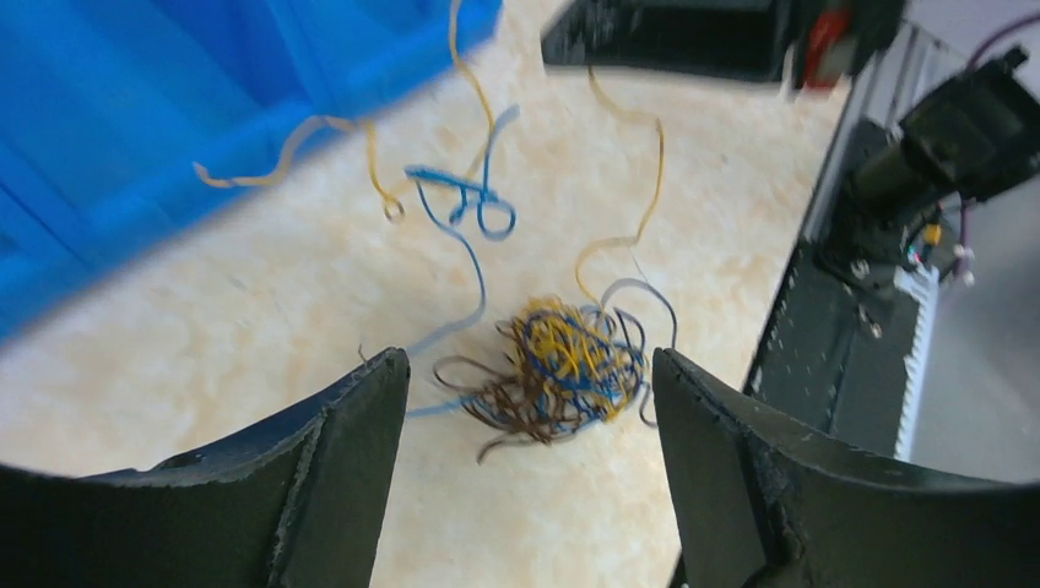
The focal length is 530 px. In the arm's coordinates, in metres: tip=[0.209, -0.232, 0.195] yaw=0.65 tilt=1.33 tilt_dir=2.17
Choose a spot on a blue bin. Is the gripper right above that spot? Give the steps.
Blue bin: at (157, 85)
Spot straight below the gripper: (467, 460)
Gap right in the image ≈ -0.219 m
Gap up in the image ≈ 0.224 m
Image right, in the arm's axes = (cos(yaw), sin(yaw)) = (cos(0.65), sin(0.65)) = (0.796, 0.605)
Image up, in the arm's axes = (-sin(yaw), cos(yaw)) = (-0.605, 0.796)
Move = gap right × image right + gap up × image up = -0.219 × (0.796, 0.605) + 0.224 × (-0.605, 0.796) = (-0.310, 0.046) m
Target = tip + move = (0.209, -0.232) + (-0.310, 0.046) = (-0.101, -0.186) m
Length of the move = √((-0.310)² + 0.046²) = 0.313 m
Lined up (within 0.02 m)? 0.313 ≥ 0.02, so no
